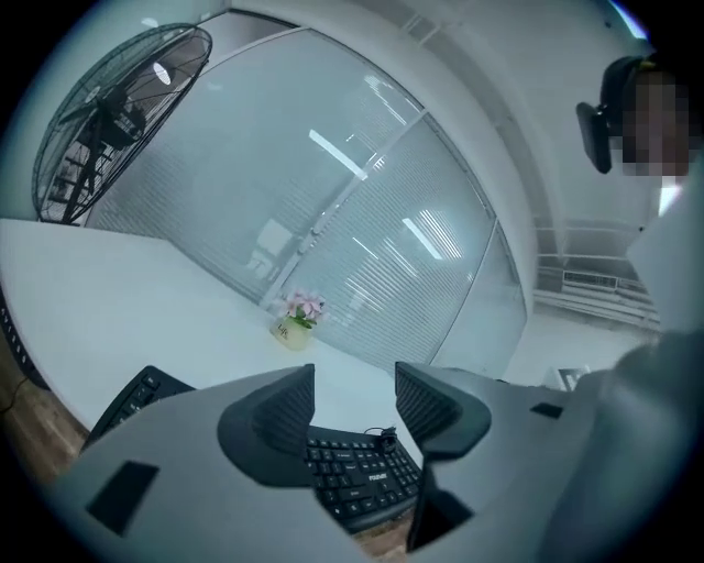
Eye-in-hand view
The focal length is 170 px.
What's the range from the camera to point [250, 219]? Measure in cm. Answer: 50.7 cm.
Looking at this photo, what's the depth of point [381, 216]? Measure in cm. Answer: 68.2 cm.
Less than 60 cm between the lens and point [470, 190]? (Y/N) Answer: N.
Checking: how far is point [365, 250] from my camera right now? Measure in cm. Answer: 67.8 cm.
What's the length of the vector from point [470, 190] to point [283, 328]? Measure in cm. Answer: 132.6 cm.
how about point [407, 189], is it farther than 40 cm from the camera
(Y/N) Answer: Y.
